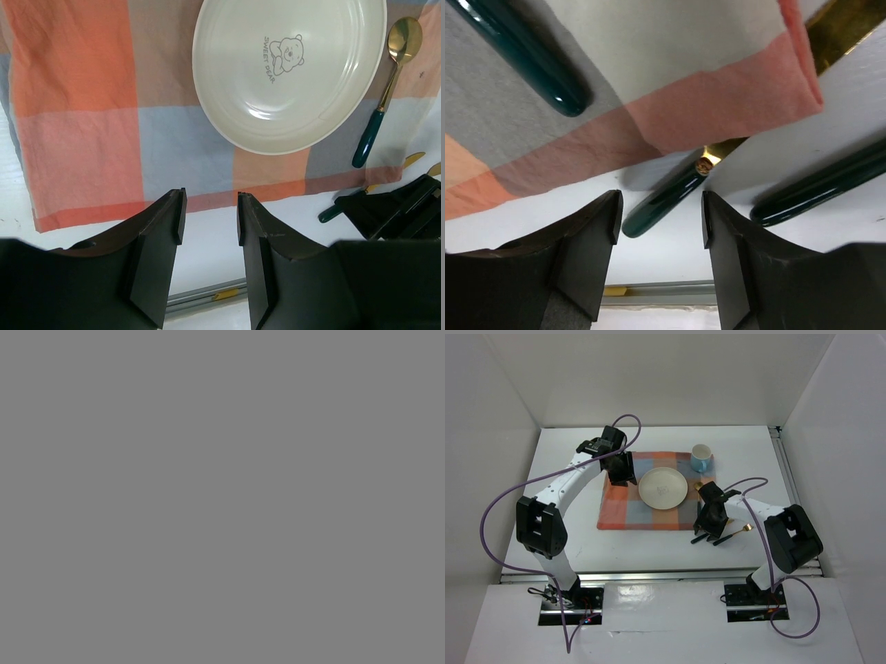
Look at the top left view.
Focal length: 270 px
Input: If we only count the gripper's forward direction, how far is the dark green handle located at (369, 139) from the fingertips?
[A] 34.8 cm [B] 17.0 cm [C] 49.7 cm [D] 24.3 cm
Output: B
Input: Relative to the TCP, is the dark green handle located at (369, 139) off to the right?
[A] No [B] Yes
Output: B
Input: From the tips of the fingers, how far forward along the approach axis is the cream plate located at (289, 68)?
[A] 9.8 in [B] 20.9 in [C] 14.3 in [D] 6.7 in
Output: D
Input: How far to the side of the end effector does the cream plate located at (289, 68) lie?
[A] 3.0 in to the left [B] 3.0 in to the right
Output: B
